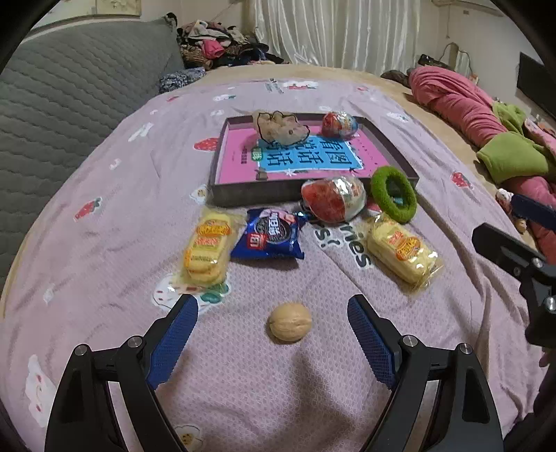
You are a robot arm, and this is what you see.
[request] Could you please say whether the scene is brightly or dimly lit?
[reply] The scene is brightly lit.
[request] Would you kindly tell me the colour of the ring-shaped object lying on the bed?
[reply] The ring-shaped object is green.
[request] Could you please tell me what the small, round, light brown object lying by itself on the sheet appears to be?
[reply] It looks like a walnut.
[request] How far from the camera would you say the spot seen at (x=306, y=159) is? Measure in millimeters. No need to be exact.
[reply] 333 mm.
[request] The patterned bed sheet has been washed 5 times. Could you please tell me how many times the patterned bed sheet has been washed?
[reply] The patterned bed sheet has been washed 5 times.
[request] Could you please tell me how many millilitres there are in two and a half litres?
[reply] There are 2,500 millilitres in two and a half litres.
